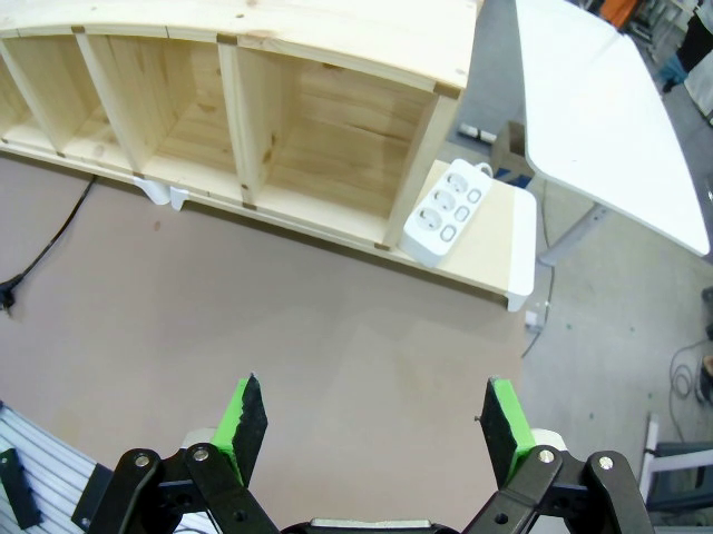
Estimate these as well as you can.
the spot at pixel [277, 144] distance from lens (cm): 54.8
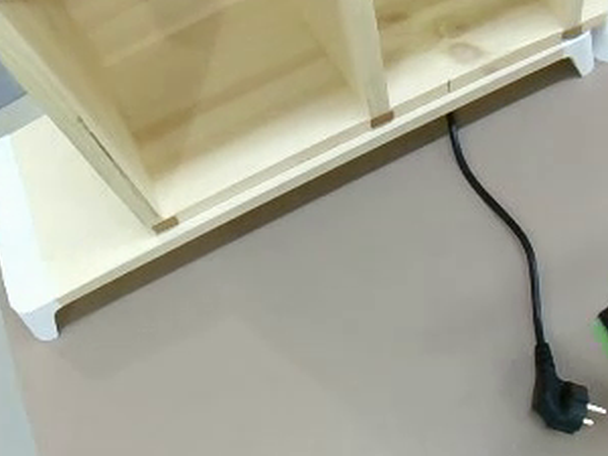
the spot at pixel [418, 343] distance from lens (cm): 56.3
